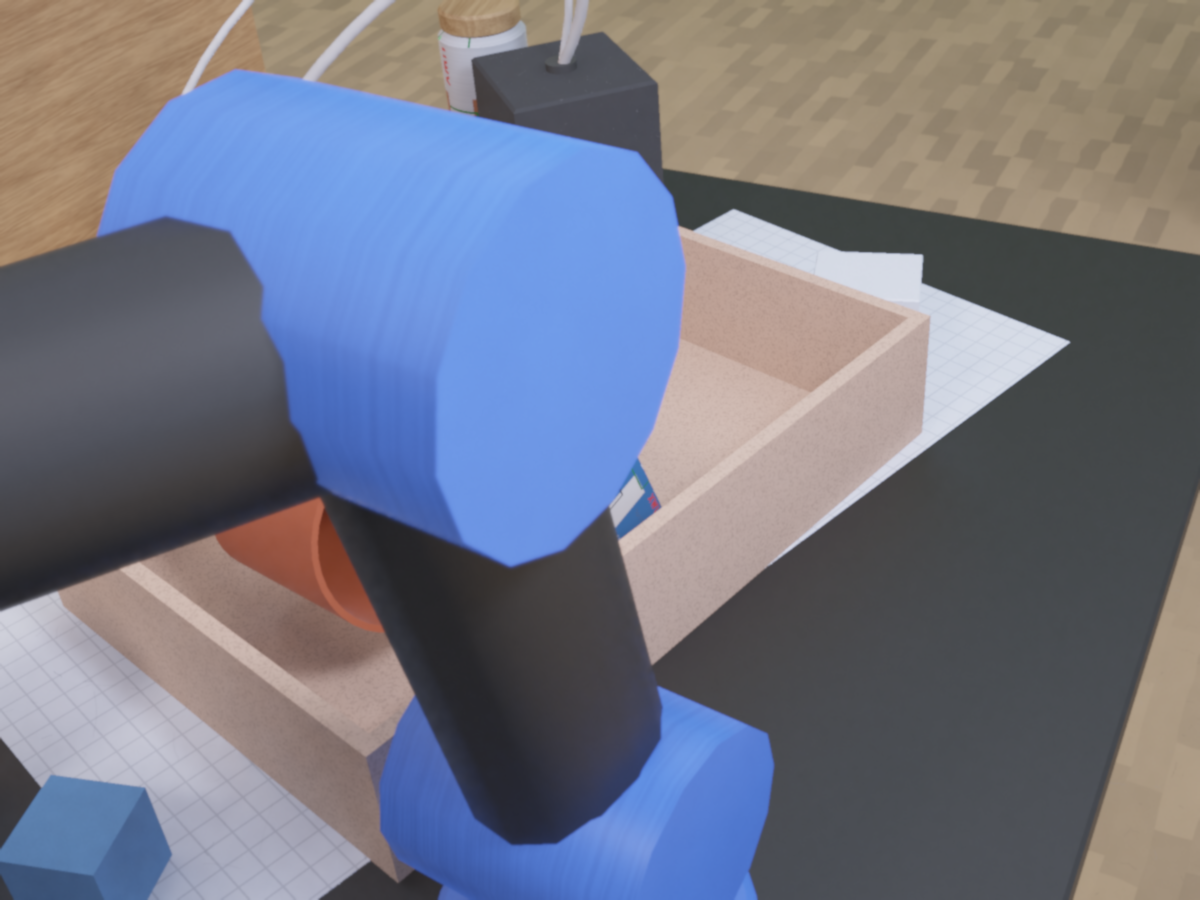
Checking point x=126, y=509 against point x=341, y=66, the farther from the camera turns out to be point x=341, y=66.
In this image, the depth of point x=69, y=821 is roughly fifty-five centimetres.
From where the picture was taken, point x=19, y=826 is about fifty-five centimetres away.
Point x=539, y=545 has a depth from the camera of thirty-one centimetres.
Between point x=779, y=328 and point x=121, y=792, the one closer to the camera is point x=121, y=792.
